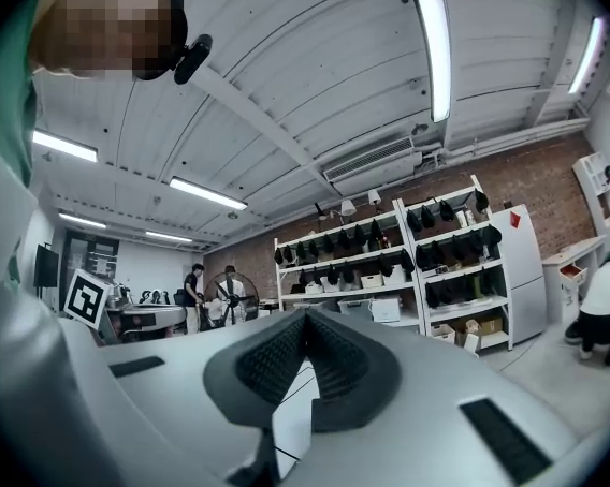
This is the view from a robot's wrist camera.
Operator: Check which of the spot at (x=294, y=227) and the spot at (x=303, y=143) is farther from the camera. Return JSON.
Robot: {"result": "spot at (x=294, y=227)"}
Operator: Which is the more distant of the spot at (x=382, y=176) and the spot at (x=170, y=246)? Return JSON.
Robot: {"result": "spot at (x=170, y=246)"}
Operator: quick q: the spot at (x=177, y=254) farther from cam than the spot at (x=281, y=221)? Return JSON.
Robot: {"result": true}
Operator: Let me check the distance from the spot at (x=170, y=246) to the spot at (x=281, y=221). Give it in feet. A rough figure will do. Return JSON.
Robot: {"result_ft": 15}
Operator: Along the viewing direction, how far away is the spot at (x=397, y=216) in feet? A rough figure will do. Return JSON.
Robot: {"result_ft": 6}
